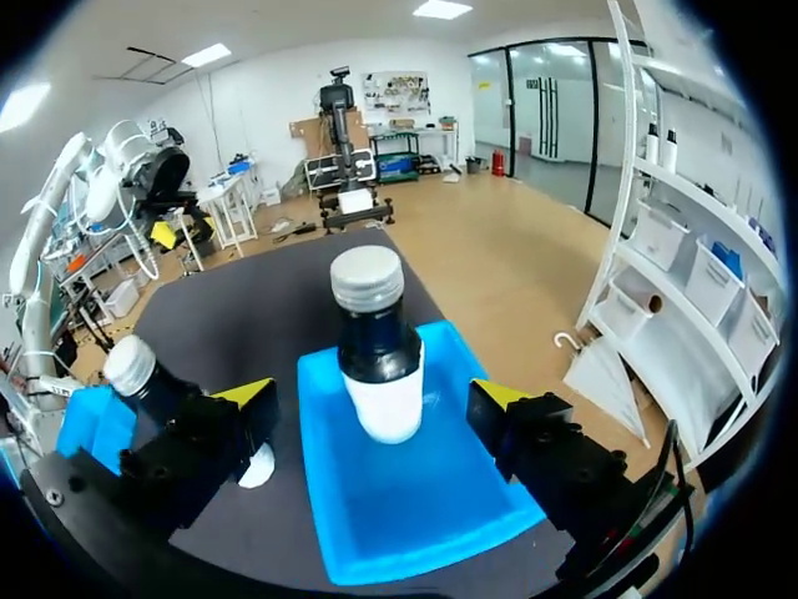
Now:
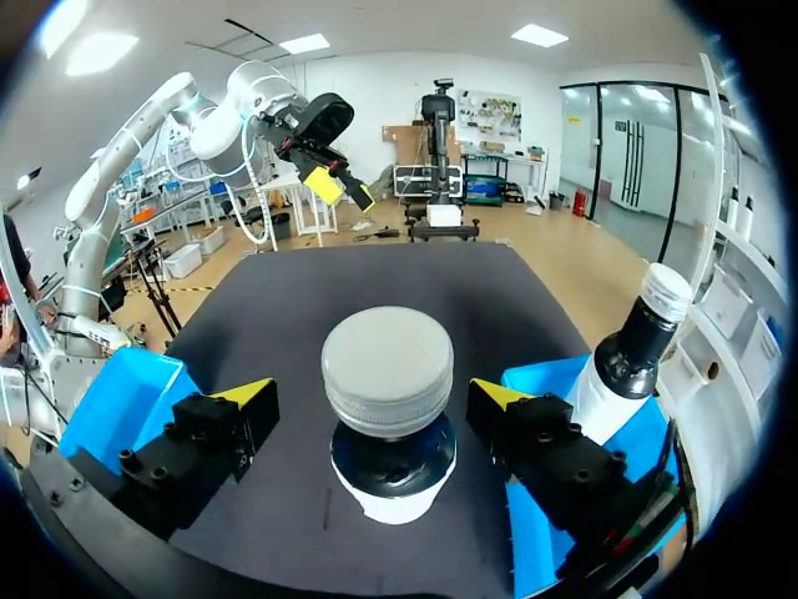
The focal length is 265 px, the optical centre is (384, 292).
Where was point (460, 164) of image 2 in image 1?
[370, 146]
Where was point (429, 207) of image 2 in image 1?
[340, 196]
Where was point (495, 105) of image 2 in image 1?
[401, 83]
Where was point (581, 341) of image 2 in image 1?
[434, 311]
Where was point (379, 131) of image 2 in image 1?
[287, 128]
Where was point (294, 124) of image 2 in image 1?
[145, 184]
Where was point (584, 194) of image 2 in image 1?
[501, 153]
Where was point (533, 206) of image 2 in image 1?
[449, 174]
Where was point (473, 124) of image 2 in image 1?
[380, 105]
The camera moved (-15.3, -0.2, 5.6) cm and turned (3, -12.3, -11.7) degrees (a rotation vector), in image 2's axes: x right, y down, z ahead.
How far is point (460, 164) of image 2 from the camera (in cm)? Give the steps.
Match in image 1: (370, 146)
Lens distortion: too large to triangulate
Depth by eye ~ 319.1 cm
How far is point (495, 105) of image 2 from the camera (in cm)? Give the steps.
Match in image 1: (401, 83)
Lens distortion: too large to triangulate
Depth by eye ~ 312.9 cm
